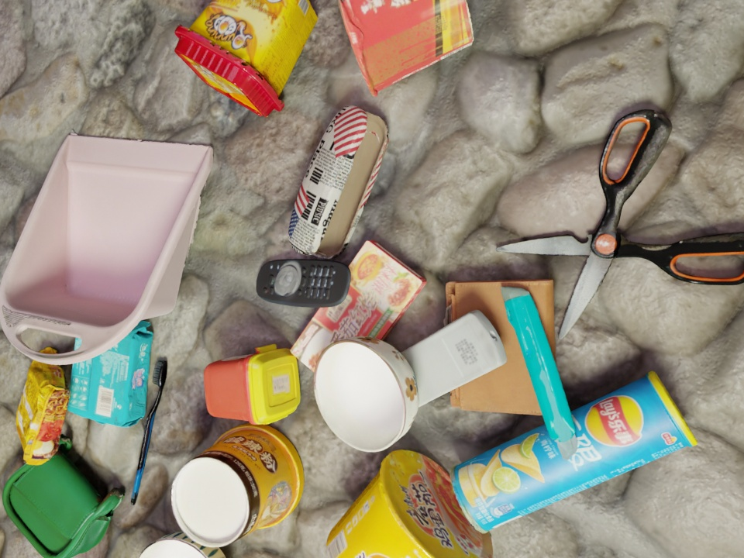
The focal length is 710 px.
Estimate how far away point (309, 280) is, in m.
0.757
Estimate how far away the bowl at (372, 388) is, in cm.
70.9
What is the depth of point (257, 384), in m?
0.737
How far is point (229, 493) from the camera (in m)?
0.715
